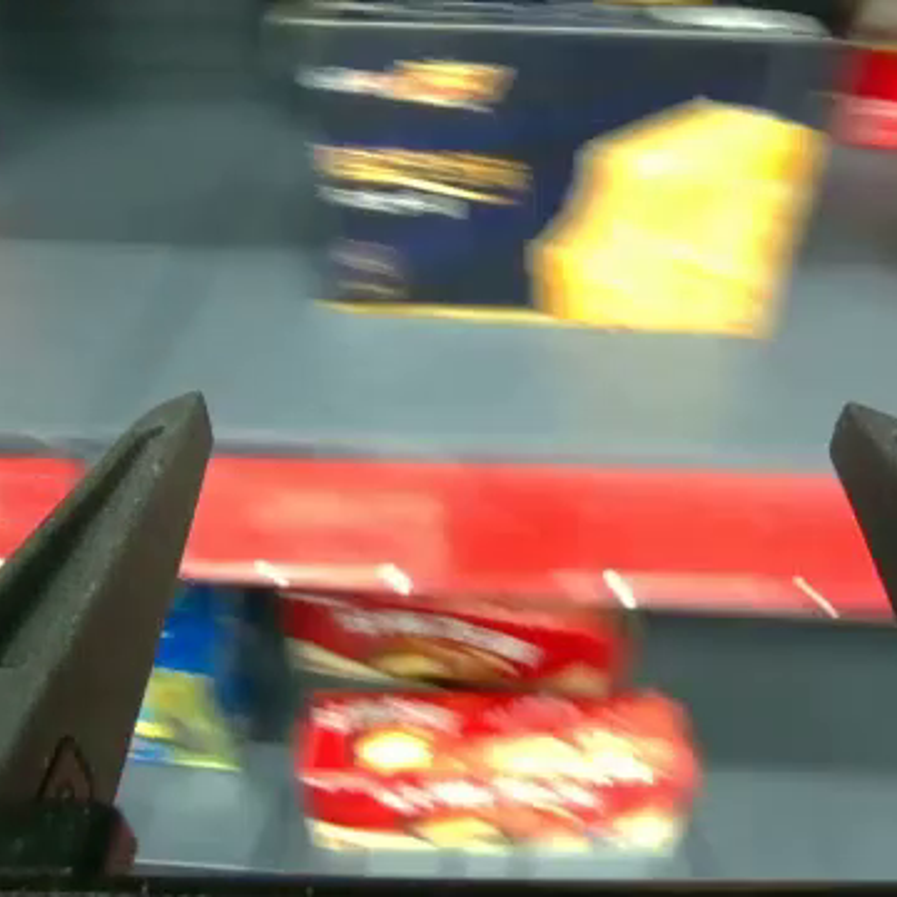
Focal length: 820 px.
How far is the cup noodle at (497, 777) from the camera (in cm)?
53.8
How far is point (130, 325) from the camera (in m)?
0.32
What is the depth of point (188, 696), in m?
0.52
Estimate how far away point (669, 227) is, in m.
0.29
